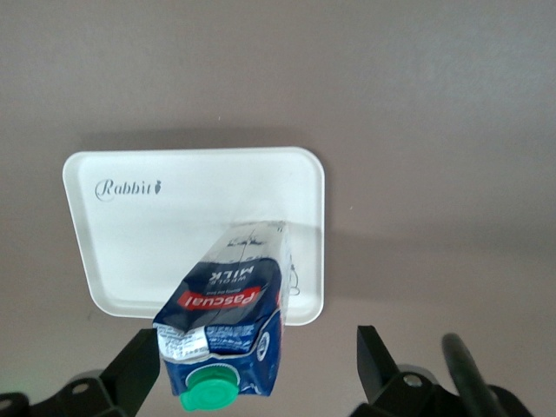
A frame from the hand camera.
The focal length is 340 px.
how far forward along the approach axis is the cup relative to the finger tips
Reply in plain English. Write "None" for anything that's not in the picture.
None
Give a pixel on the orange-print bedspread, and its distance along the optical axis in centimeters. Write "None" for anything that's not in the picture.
None
